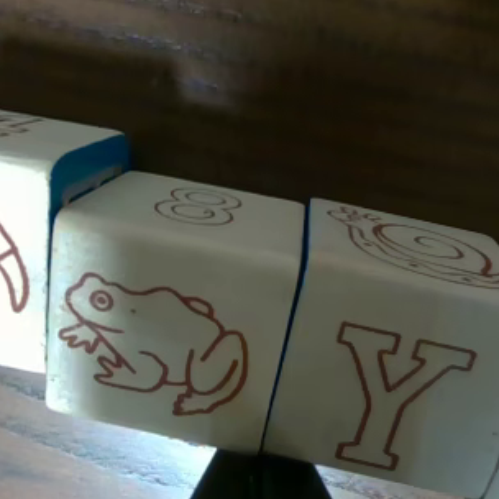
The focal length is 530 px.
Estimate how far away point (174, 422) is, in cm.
7.1
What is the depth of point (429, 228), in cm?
8.3
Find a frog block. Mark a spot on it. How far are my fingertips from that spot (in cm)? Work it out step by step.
Where the fingertips would meet: at (250, 459), depth ~ 9.5 cm
Frog block: at (150, 340), depth ~ 6.7 cm
Ahead = object depth - fingertip depth = 6.7 - 9.5 = -2.8 cm
Right of the fingertips ~ -1.2 cm
Down from the fingertips ~ -2.5 cm
Distance = sqrt(ahead**2 + right**2 + down**2) = sqrt((-2.8)**2 + (-1.2)**2 + (-2.5)**2) = 3.9 cm
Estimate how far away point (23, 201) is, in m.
0.063
